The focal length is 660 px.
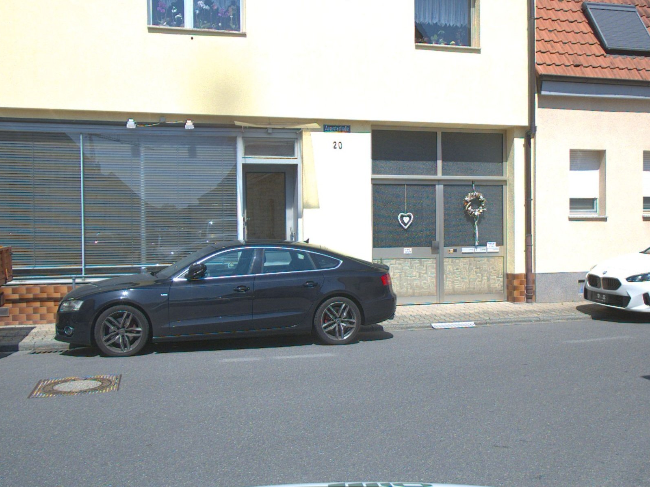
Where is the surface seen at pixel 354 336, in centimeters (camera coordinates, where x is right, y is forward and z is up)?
(40, 889, -120)

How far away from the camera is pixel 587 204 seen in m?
13.3

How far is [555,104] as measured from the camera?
12712 millimetres

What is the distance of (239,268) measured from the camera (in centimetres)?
1011

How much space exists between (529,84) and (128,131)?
7471 mm

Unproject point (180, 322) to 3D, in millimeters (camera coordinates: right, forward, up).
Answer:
(-1830, 8370, -954)

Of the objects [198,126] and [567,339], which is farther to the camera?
[198,126]

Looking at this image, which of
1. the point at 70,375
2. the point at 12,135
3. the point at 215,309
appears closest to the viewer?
the point at 70,375

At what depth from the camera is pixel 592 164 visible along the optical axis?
43.5ft

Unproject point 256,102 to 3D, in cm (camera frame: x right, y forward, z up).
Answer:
(-119, 1136, 232)

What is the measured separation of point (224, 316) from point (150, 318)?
3.14 ft

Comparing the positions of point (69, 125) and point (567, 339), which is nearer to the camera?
point (567, 339)

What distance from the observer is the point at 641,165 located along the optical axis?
1322cm

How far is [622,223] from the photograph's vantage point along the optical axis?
43.1 ft

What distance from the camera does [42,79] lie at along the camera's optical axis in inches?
416

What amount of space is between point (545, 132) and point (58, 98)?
8.83m

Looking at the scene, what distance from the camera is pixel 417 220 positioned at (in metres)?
12.6

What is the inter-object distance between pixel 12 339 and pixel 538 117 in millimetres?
9877

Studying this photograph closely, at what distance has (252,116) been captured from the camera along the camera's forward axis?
37.1ft

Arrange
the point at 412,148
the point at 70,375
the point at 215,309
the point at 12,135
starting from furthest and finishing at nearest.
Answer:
the point at 412,148, the point at 12,135, the point at 215,309, the point at 70,375

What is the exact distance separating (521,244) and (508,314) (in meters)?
1.79

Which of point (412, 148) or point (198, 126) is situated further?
point (412, 148)

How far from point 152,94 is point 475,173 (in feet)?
20.3
